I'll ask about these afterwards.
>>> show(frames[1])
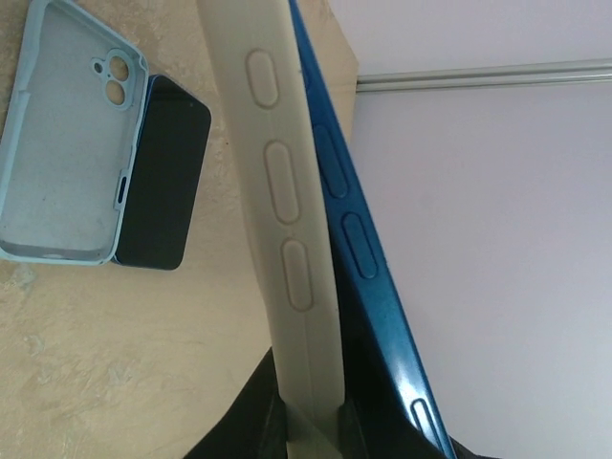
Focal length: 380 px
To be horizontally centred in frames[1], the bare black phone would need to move right.
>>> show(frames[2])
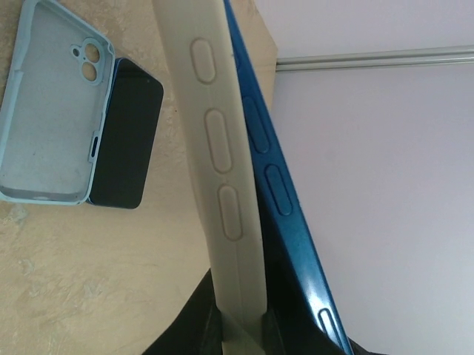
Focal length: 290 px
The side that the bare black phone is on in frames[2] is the left.
